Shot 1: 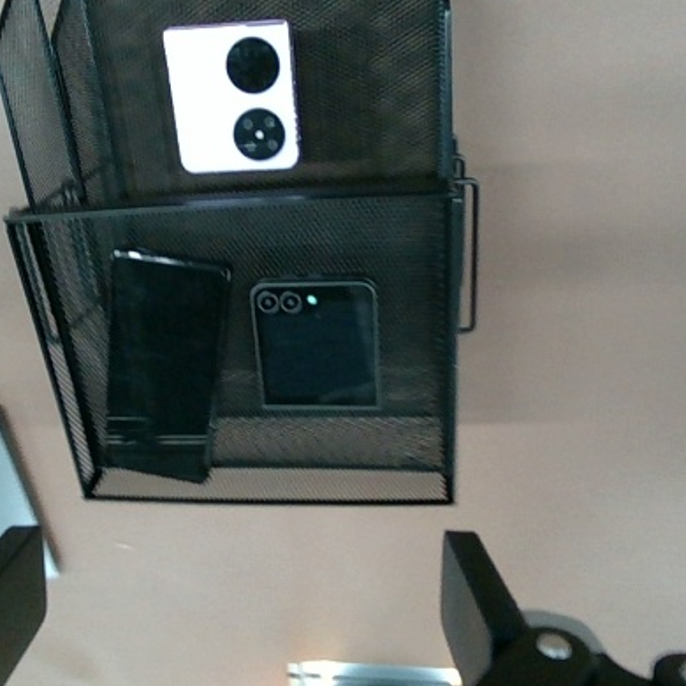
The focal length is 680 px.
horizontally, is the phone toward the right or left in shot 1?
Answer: Left.
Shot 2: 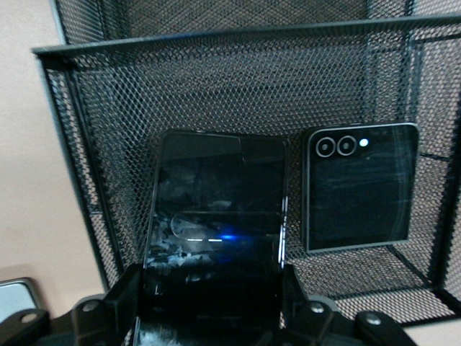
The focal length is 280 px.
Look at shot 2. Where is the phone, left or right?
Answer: Right.
